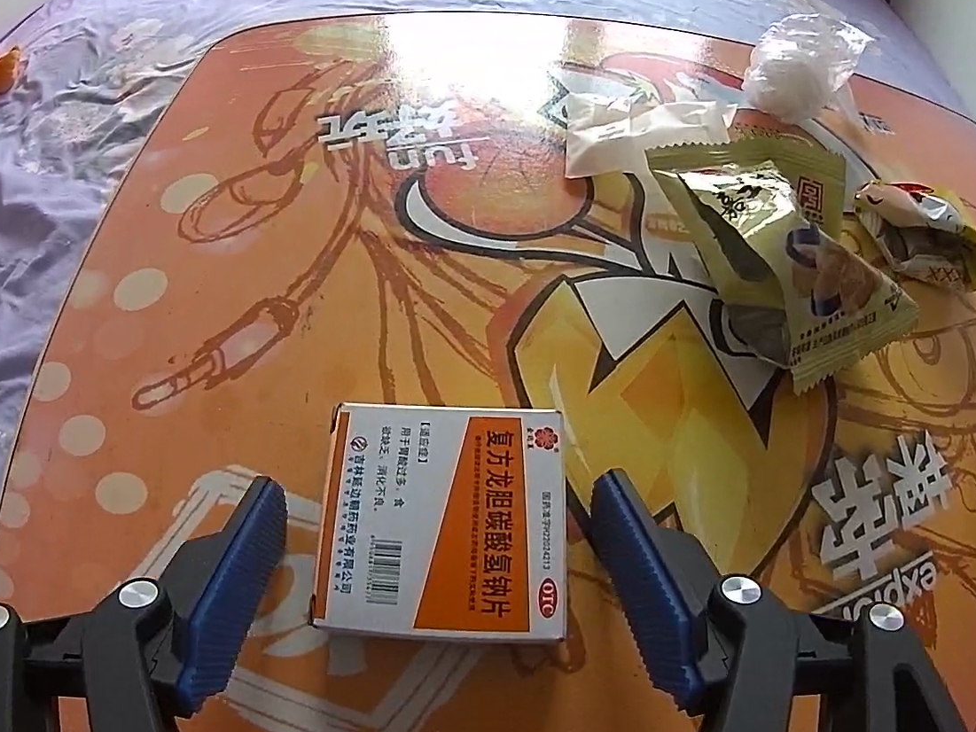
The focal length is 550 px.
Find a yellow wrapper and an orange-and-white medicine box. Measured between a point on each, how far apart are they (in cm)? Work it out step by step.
Yellow wrapper: at (808, 307), depth ≈ 11.2 cm
Orange-and-white medicine box: at (444, 506), depth ≈ 10.7 cm
Difference across the image ≈ 9.9 cm
Depth difference = 11.2 − 10.7 = 0.5 cm
Distance = √(difference across the image² + depth difference²) = √(9.9² + 0.5²) = 9.9 cm
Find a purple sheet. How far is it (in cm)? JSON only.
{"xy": [1, 202], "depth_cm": 51.9}
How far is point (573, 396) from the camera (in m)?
0.136
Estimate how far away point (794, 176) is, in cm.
13.8
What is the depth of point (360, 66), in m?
0.223
